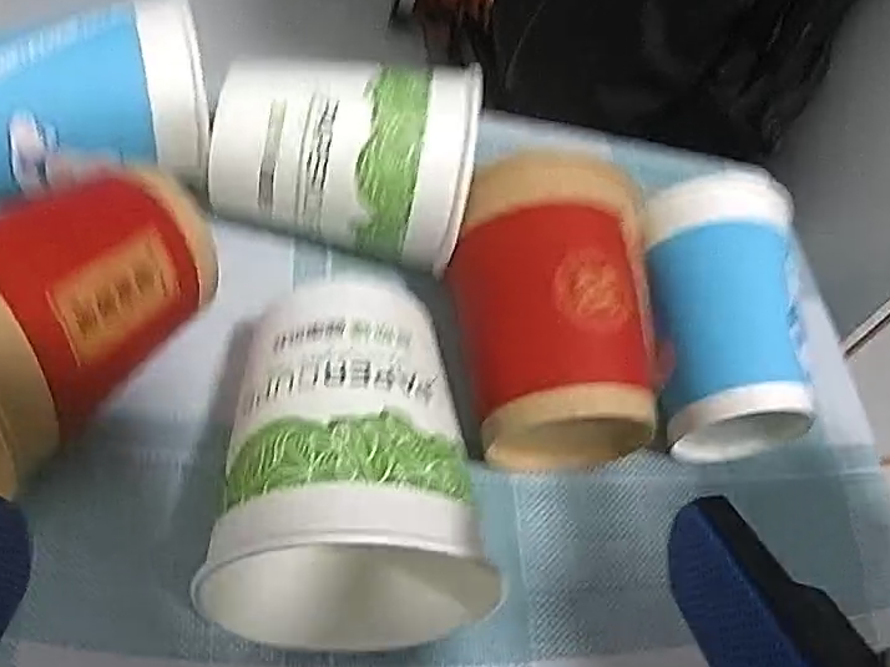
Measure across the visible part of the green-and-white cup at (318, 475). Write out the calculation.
Real size ≈ 4.9 cm
Edges: (219, 501), (463, 438)
Apparent size = √((463 − 219)² + (501 − 438)²) = 252 px
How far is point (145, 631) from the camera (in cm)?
16.4
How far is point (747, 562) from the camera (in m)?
0.089
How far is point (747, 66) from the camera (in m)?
0.401
